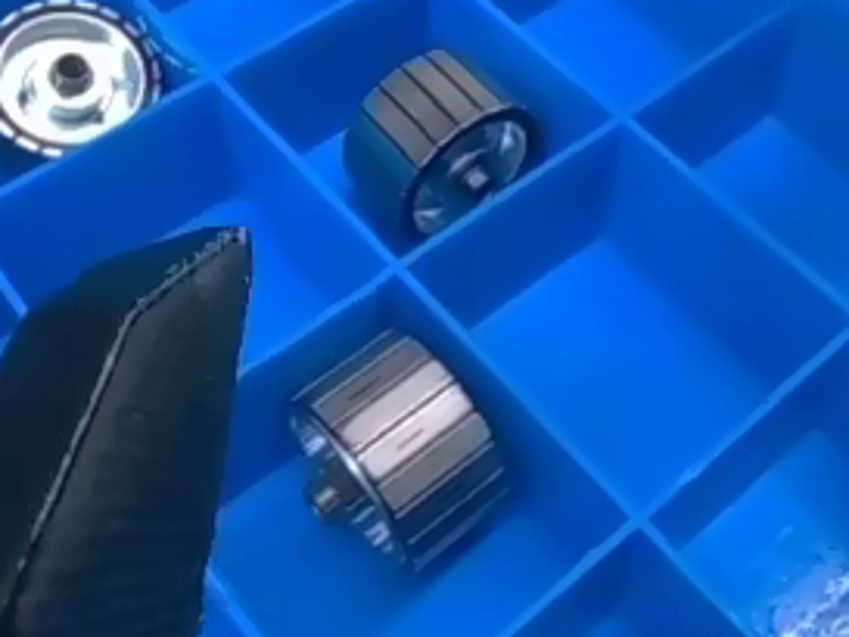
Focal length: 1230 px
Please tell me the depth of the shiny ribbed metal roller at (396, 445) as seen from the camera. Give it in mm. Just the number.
182
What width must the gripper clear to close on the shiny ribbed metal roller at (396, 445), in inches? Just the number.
1.2
